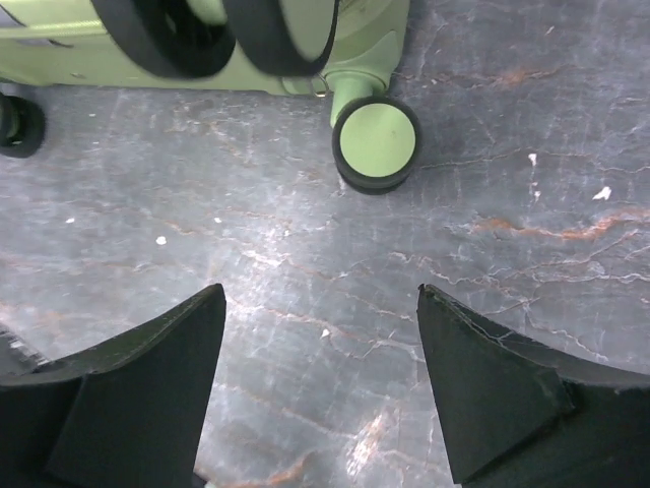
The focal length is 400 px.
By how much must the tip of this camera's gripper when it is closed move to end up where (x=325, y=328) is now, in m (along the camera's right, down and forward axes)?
(0.002, 0.045, 0.143)

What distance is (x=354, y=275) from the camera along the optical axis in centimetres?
28.8

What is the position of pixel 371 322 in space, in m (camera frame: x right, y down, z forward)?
(0.033, 0.055, 0.284)

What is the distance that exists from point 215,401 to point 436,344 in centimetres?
24.4

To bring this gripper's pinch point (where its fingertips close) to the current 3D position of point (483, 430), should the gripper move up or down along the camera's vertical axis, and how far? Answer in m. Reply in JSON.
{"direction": "down", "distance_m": 0.025}

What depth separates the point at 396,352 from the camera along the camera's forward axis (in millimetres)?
279

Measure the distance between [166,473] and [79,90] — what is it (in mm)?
378

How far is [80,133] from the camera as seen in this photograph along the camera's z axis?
0.36m

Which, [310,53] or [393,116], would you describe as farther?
[393,116]

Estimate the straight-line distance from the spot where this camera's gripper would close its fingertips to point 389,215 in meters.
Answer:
0.15

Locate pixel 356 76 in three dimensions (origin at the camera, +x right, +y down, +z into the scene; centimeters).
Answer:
(2.0, -10.5, 24.6)

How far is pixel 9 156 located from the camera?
0.36 m

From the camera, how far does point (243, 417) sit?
1.008ft

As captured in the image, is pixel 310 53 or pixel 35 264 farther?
pixel 35 264

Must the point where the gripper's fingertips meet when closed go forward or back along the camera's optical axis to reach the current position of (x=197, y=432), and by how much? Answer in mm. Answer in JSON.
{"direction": "back", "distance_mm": 34}

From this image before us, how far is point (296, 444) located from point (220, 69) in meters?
0.27

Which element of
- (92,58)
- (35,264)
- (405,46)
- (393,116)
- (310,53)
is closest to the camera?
(310,53)

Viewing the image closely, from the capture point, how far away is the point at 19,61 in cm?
28.0

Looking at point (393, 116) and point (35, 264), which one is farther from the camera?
point (35, 264)

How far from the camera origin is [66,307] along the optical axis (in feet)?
1.16

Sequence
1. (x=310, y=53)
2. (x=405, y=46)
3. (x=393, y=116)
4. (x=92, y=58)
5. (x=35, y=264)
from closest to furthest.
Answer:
1. (x=310, y=53)
2. (x=393, y=116)
3. (x=92, y=58)
4. (x=405, y=46)
5. (x=35, y=264)

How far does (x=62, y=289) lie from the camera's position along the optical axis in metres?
0.36

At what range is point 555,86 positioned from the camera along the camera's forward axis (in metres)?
0.26

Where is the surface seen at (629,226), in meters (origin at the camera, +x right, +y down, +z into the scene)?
(0.190, -0.012, 0.245)

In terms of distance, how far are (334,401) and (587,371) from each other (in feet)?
0.79

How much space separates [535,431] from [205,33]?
0.13 meters

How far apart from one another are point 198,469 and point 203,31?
32.1 centimetres
